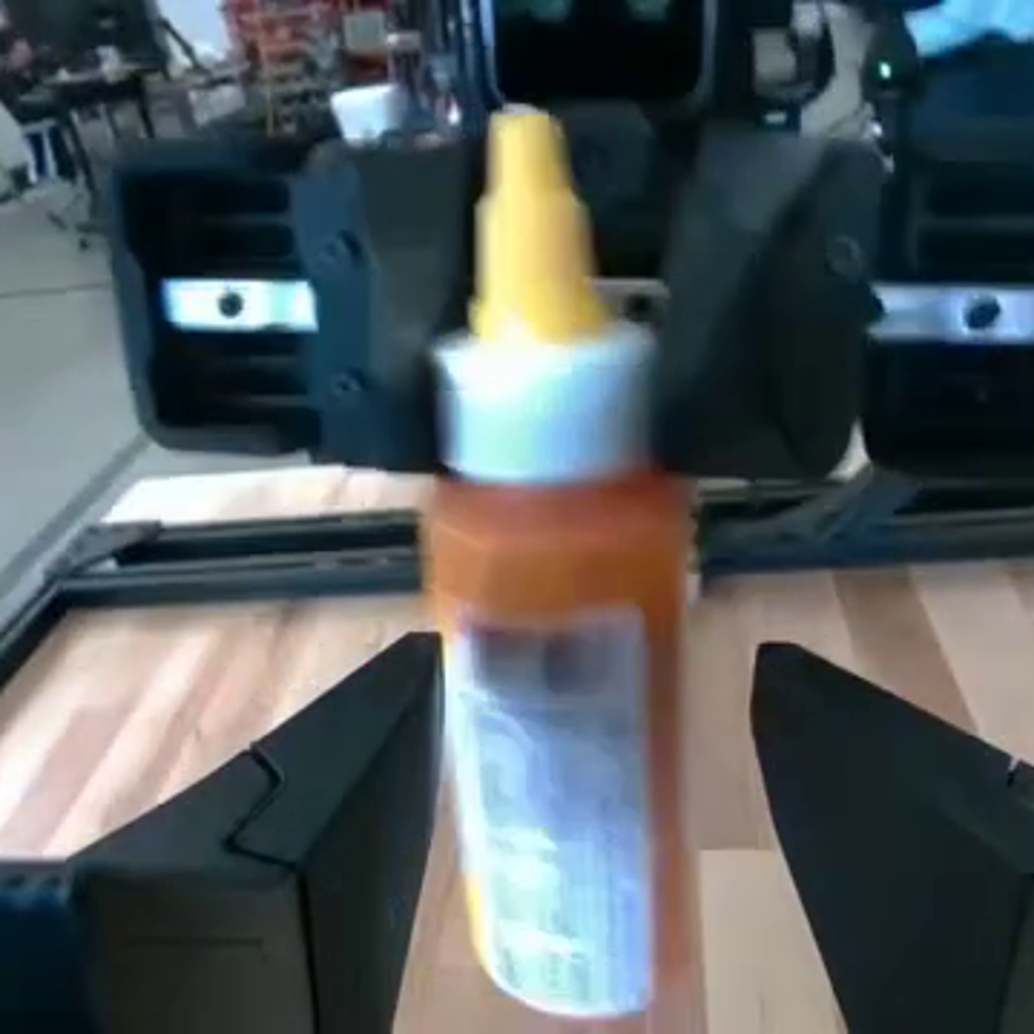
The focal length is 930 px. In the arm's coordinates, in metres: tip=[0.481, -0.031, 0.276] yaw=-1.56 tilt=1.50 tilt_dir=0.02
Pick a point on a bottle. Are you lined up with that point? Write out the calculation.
Bottle: at (555, 716)
Spot straight below the gripper: (617, 686)
Gap right in the image ≈ -0.008 m
Gap up in the image ≈ 0.003 m
Image right, in the arm's axes = (cos(yaw), sin(yaw)) = (cos(-1.56), sin(-1.56)) = (0.011, -1.000)
Image up, in the arm's axes = (-sin(yaw), cos(yaw)) = (1.000, 0.011)
Move = gap right × image right + gap up × image up = -0.008 × (0.011, -1.000) + 0.003 × (1.000, 0.011) = (0.003, 0.008) m
New position = tip + move = (0.481, -0.031) + (0.003, 0.008) = (0.484, -0.023) m
Length of the move = √(0.003² + 0.008²) = 0.009 m
Lined up (within 0.02 m)? 0.009 < 0.02, so yes
